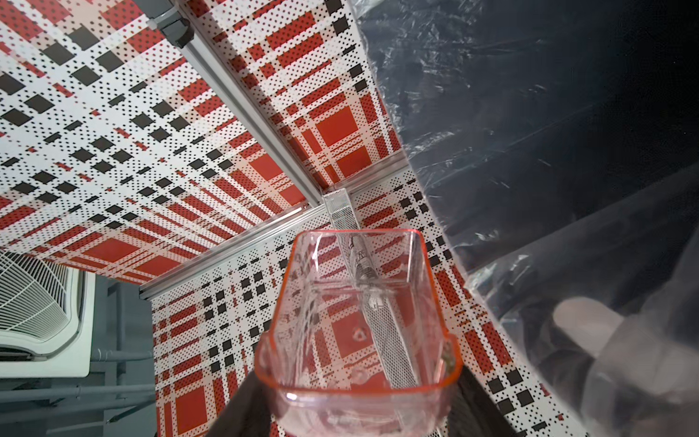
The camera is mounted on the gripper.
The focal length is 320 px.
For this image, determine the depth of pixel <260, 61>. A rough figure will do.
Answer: Close to 18 in.
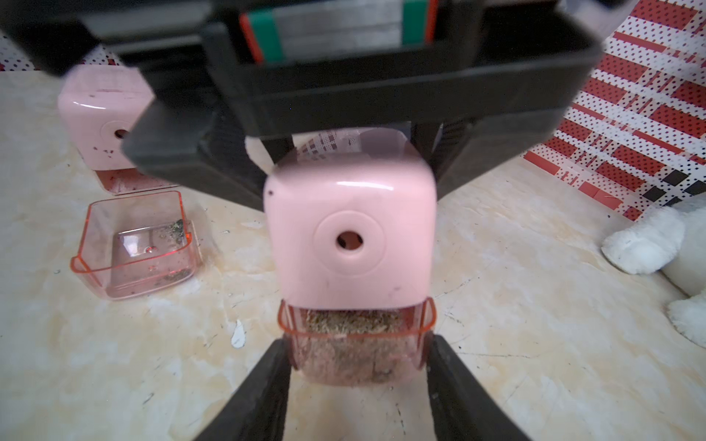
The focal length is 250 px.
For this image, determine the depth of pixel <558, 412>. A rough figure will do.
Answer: Close to 7 in.
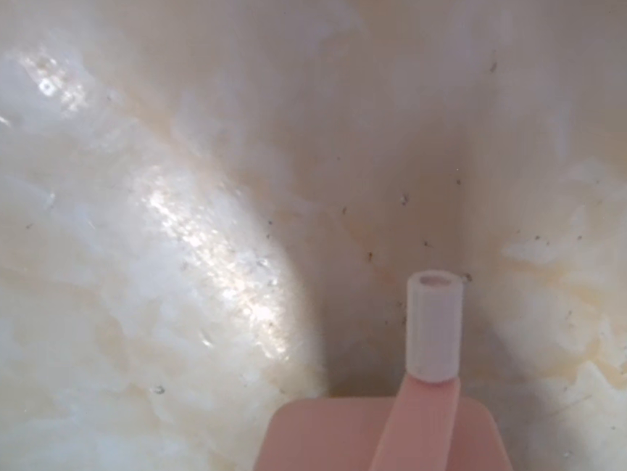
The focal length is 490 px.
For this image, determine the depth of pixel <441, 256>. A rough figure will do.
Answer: Close to 5 in.
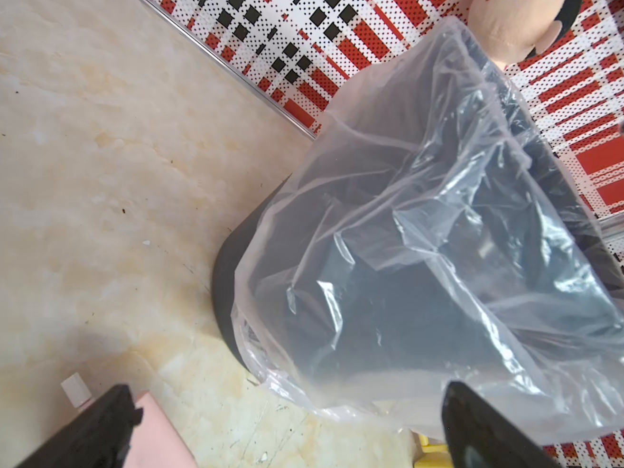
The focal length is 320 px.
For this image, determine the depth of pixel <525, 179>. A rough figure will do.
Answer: Close to 5 in.
